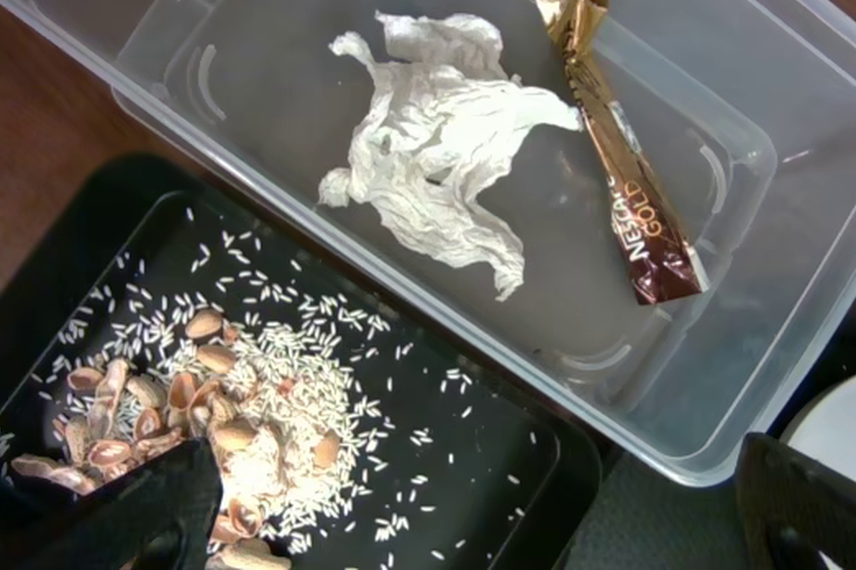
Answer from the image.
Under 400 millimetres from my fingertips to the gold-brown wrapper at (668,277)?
yes
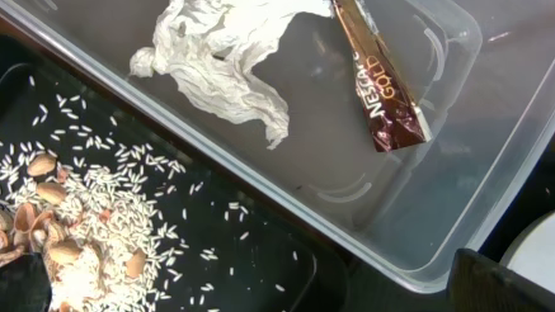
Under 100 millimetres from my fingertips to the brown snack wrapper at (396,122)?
no
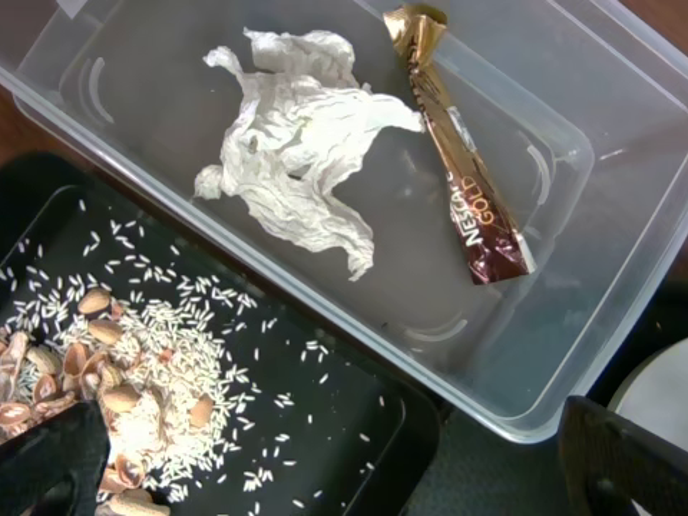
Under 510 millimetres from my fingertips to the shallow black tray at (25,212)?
yes
